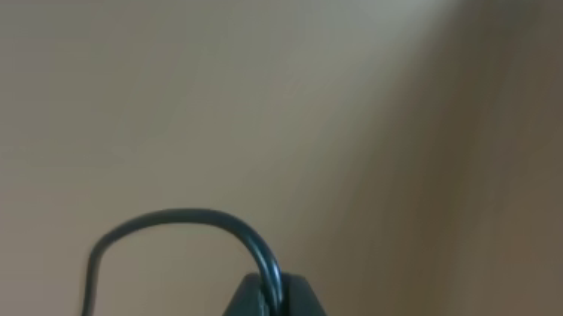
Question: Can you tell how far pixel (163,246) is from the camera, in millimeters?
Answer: 603

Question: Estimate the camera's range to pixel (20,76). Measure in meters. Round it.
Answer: 0.50

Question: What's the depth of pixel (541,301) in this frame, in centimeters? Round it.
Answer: 65

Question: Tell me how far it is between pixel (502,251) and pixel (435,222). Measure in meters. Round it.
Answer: 0.10

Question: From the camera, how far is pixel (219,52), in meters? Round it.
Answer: 0.58

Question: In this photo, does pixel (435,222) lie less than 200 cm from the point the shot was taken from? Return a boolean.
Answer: True

